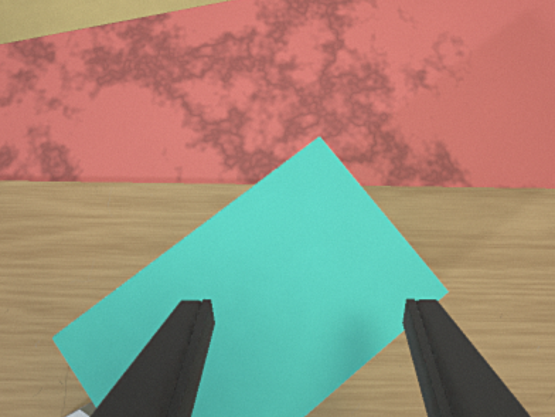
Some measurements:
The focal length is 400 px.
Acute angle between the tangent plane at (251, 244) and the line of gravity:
90 deg
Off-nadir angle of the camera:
10 deg
